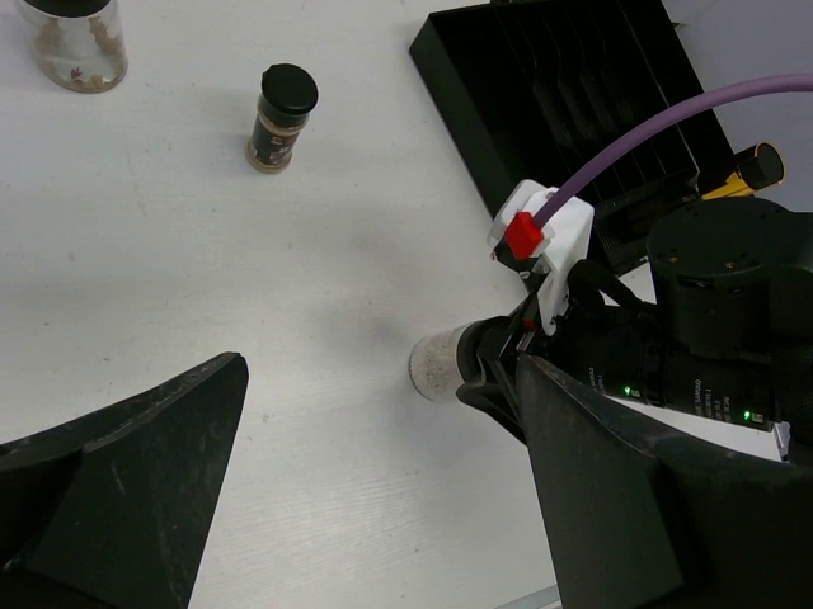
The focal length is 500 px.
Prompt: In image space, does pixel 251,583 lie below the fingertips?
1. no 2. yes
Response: 2

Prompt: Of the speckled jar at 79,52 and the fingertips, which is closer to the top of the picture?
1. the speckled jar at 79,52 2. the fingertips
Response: 1

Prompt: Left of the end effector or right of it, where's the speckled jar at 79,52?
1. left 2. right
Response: 1

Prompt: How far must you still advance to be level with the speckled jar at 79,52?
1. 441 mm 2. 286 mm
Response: 2

